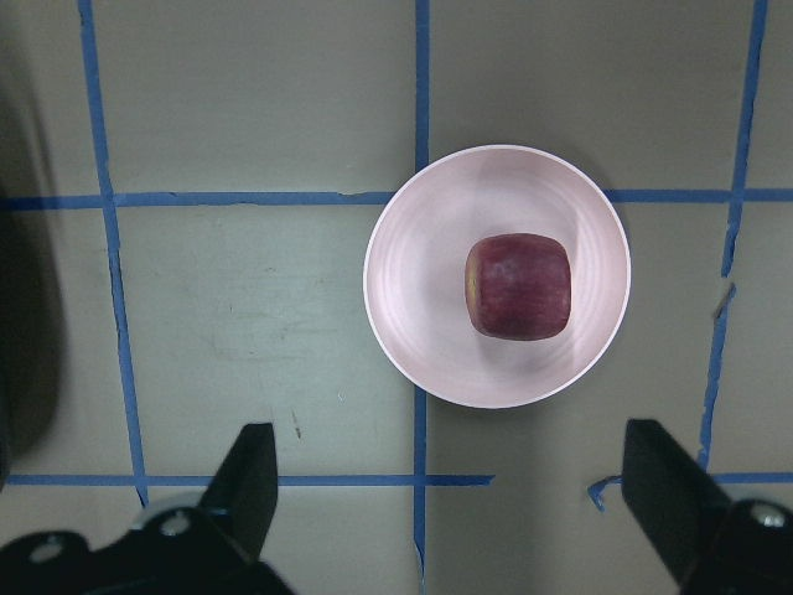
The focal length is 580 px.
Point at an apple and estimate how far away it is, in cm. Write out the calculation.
Position in the image: (516, 272)
Edge pixels: (517, 233), (517, 340)
Span in the image = 340 - 233 = 107 px
Physical span ≈ 7.2 cm
Distance from the camera = focal length · physical span / span in the image = 580 · 7.2 / 107 = 39.0 cm
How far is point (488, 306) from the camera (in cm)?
38.0
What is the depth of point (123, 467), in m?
0.49
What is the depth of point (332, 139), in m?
0.43
